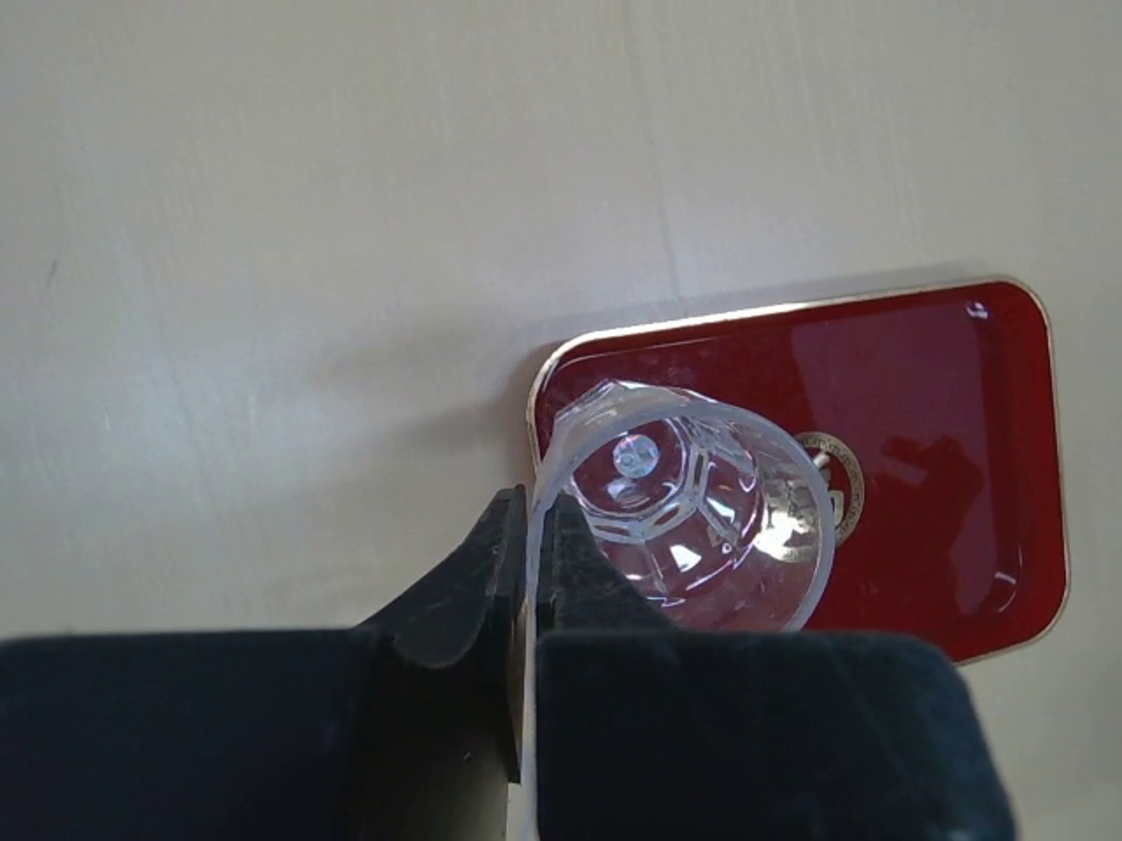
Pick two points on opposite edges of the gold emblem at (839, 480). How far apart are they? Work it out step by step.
True span ≈ 4.5 cm
Opposite edges: (821, 433), (856, 525)
Apparent span = sqrt((856 - 821)^2 + (525 - 433)^2) = 98 px
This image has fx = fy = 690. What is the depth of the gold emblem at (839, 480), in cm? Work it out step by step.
Distance from the camera = focal length * true span / apparent span = 690 * 4.5 / 98 = 31.7 cm
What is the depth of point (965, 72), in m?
0.304
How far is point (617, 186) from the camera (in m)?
0.267
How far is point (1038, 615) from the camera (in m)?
0.316
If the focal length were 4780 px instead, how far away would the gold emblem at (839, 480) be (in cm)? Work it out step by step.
Distance from the camera = focal length * true span / apparent span = 4780 * 4.5 / 98 = 219.5 cm
